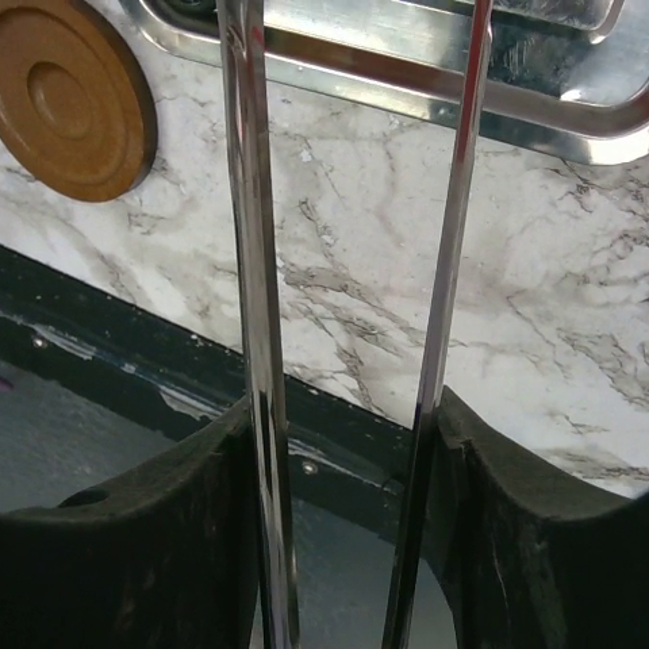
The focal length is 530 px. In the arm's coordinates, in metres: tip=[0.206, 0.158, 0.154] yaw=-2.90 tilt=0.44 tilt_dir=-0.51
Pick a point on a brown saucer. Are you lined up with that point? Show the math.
Brown saucer: pixel (61, 81)
Going straight down, the gripper lands at: (450, 213)
Gap right in the picture ~ -0.213 m
Gap up in the picture ~ 0.051 m
Picture right, in the arm's axes = (cos(yaw), sin(yaw)) = (cos(-2.90), sin(-2.90)) = (-0.971, -0.239)
Picture up, in the arm's axes = (-sin(yaw), cos(yaw)) = (0.239, -0.971)
Move = gap right * picture right + gap up * picture up = -0.213 * (-0.971, -0.239) + 0.051 * (0.239, -0.971) = (0.219, 0.001) m
New position = tip + move = (0.206, 0.158) + (0.219, 0.001) = (0.425, 0.159) m
Distance to move = sqrt(0.219**2 + 0.001**2) = 0.219 m
Lined up (within 0.02 m)? 0.219 >= 0.02, so no
